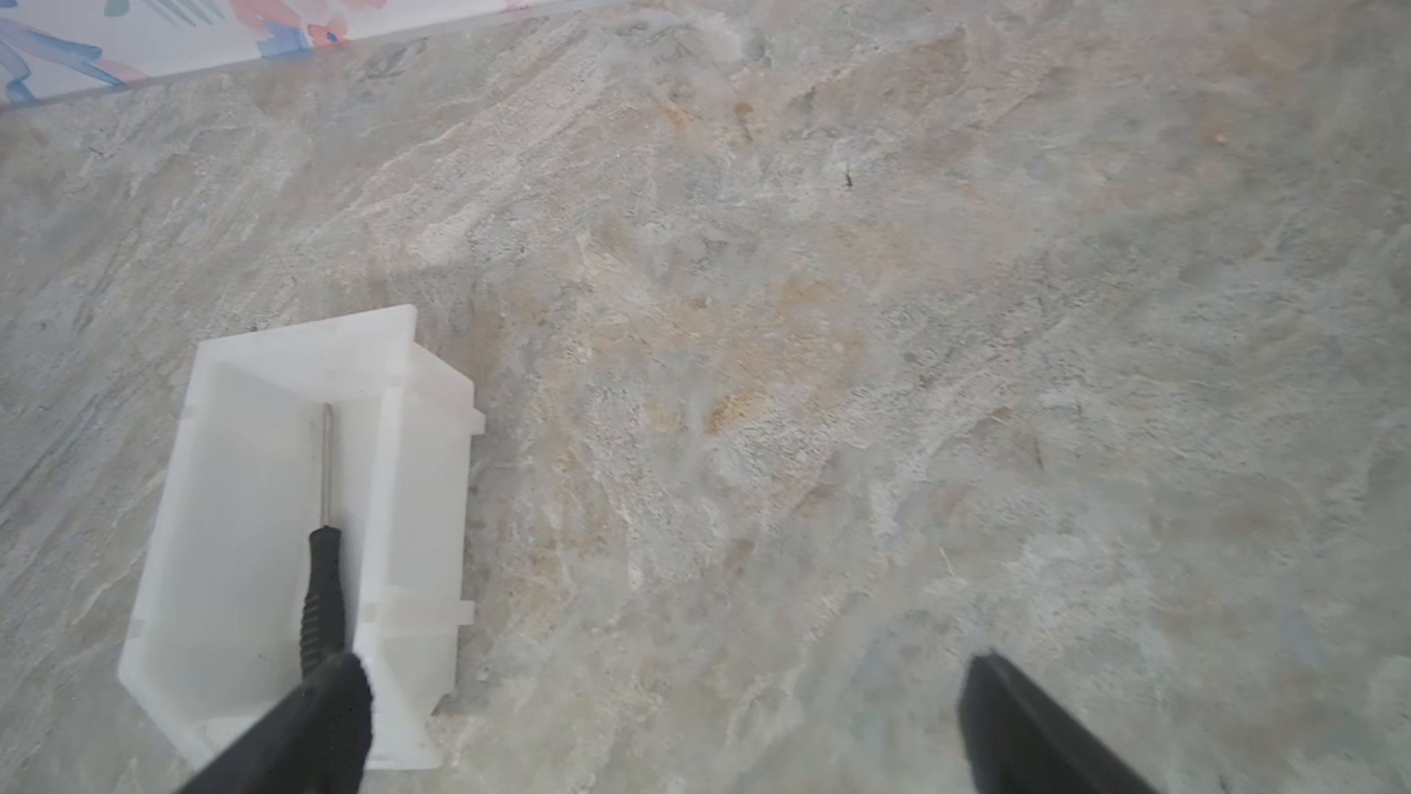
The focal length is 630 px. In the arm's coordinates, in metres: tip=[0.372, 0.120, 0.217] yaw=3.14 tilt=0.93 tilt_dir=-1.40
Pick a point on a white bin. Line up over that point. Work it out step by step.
White bin: at (206, 668)
Going straight down, the gripper lands at: (797, 669)
Offset right in the image ≈ -0.263 m
Offset up in the image ≈ -0.002 m
Image right, in the arm's axes = (cos(yaw), sin(yaw)) = (cos(3.14), sin(3.14)) = (-1.000, 0.002)
Image up, in the arm's axes = (-sin(yaw), cos(yaw)) = (-0.002, -1.000)
Move = offset right × image right + offset up × image up = -0.263 × (-1.000, 0.002) + (-0.002) × (-0.002, -1.000) = (0.263, 0.001) m
Goal = tip + move = (0.372, 0.120) + (0.263, 0.001) = (0.635, 0.121) m
Distance to move = √(0.263² + 0.001²) = 0.263 m
Lined up before moving (within 0.02 m)? 0.263 ≥ 0.02, so no
